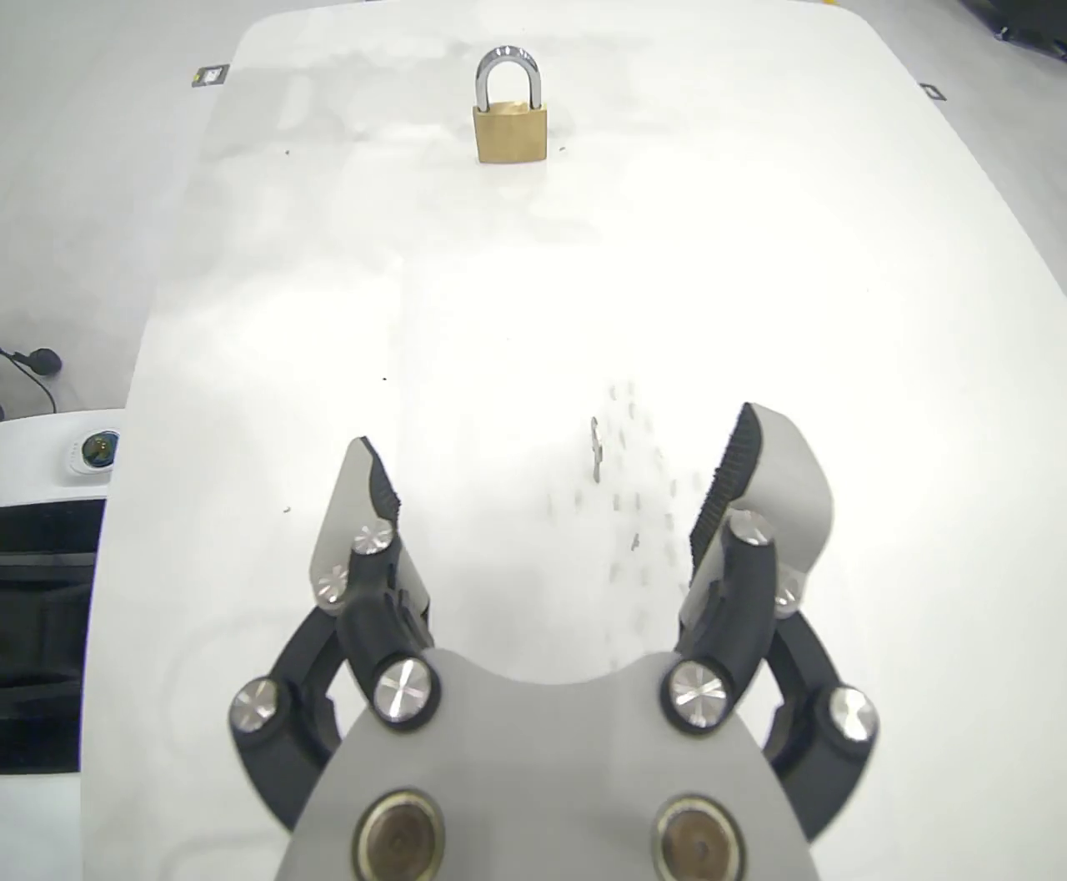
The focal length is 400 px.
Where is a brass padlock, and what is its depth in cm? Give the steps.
Position in the image: (509, 129)
Edge pixels: (476, 104), (542, 104)
Size in the image = 542 - 476 = 66 px
True size ≈ 4.1 cm
Depth = focal length · true size / size in the image = 400 · 4.1 / 66 = 24.8 cm
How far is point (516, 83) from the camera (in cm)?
29.9
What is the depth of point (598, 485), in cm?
18.4
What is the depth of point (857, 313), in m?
0.22
